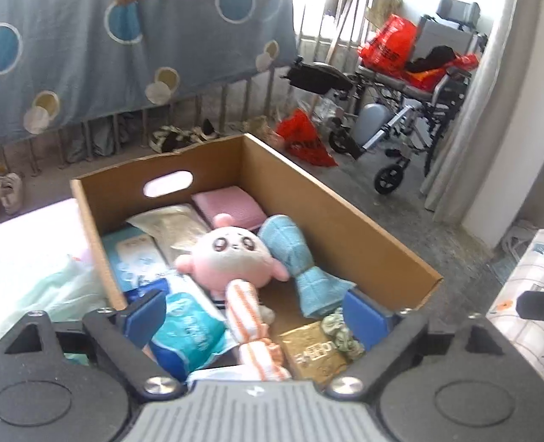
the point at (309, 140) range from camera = 157.0 cm
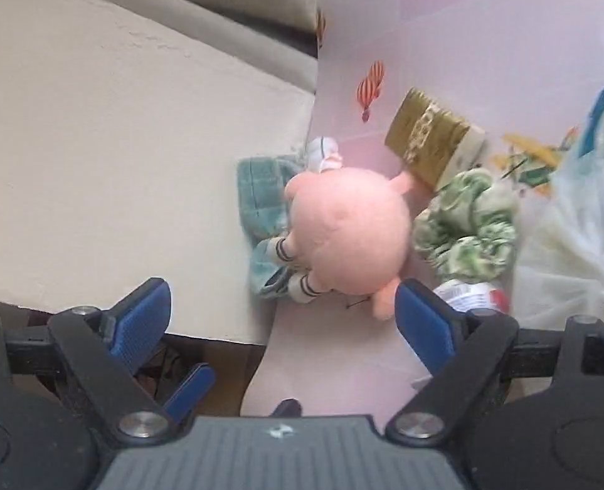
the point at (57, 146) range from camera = 36.0 cm
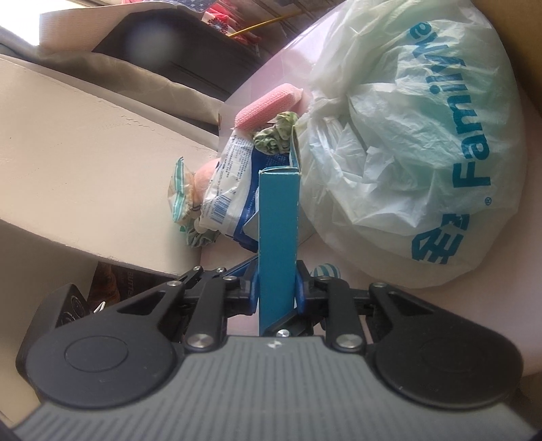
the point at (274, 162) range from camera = 30.7 cm
